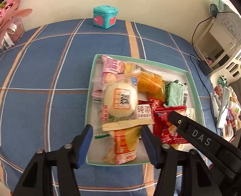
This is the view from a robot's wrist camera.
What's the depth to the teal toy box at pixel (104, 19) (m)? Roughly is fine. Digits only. 0.28
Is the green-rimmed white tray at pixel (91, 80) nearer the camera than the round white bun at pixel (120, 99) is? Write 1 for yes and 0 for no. 0
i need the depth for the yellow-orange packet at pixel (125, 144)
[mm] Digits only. 116
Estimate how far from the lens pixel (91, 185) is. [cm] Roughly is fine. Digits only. 13
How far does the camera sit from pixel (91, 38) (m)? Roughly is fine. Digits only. 0.28
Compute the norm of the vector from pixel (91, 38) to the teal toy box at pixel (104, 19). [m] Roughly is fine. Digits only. 0.10
